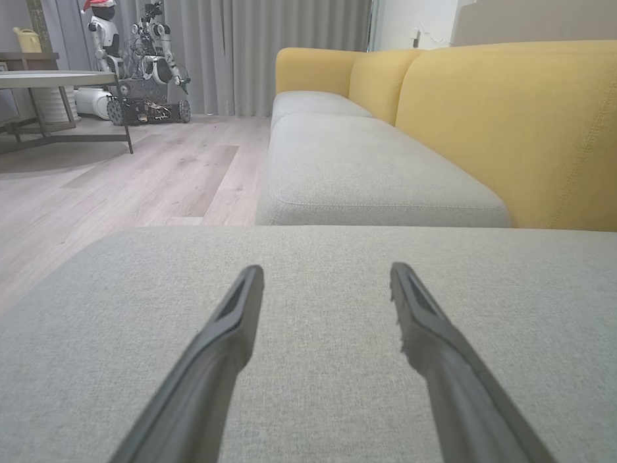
Point (549,274) is at a depth of 0.35 m.
Point (187,124) and the table at (27,83) are 1.48 m apart.
Of point (608,188) and the table at (27,83), the shallower in depth is point (608,188).
As the crow flies, point (608,188) to point (195,116) is 3.44 m.
